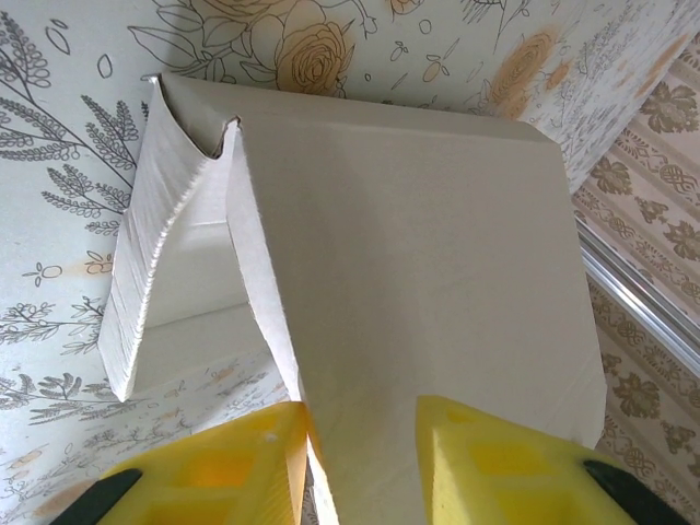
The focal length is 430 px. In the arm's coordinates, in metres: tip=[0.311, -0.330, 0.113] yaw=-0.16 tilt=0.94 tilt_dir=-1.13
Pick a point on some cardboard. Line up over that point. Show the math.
Cardboard: pixel (405, 237)
Going straight down, the gripper lands at: (357, 413)
Error right in the image ≈ 0.040 m
Error up in the image ≈ -0.009 m, ignoring height (the point only appears above the landing spot because of the viewpoint)
Image right, in the arm's axes = (cos(yaw), sin(yaw)) = (cos(-0.16), sin(-0.16)) = (0.987, -0.159)
Image up, in the arm's axes = (-sin(yaw), cos(yaw)) = (0.159, 0.987)
Move = error right × image right + error up × image up = 0.040 × (0.987, -0.159) + (-0.009) × (0.159, 0.987) = (0.038, -0.015) m
Goal = tip + move = (0.311, -0.330) + (0.038, -0.015) = (0.349, -0.345) m
Distance to move = √(0.038² + (-0.015)²) = 0.041 m
Lined up already (within 0.02 m)? 0.041 ≥ 0.02, so no
